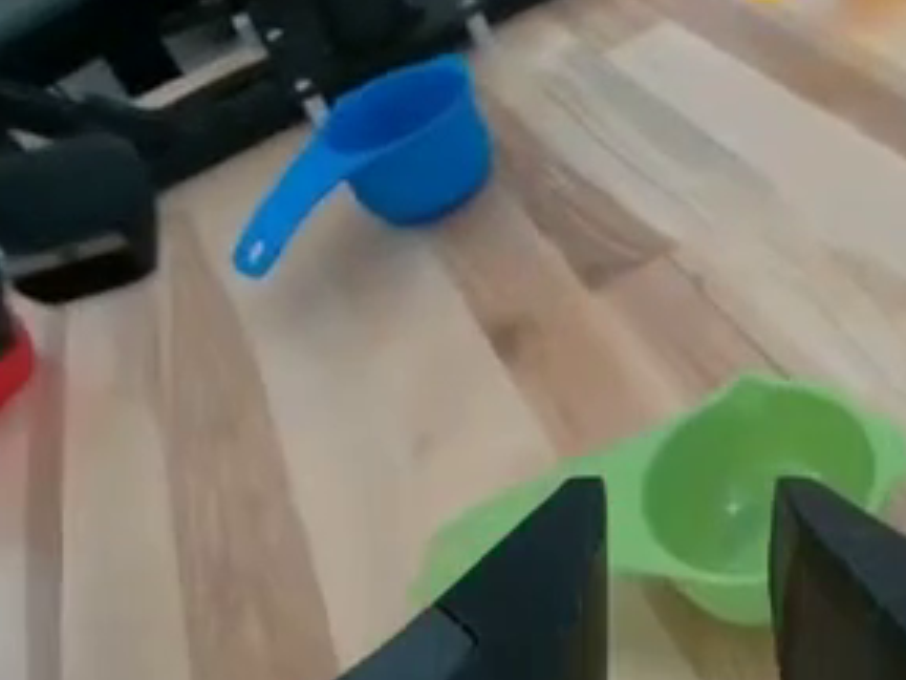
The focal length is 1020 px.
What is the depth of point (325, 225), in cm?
50.9
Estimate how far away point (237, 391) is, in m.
0.423
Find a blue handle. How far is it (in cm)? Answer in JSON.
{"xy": [313, 174], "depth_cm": 44.9}
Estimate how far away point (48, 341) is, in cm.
51.0
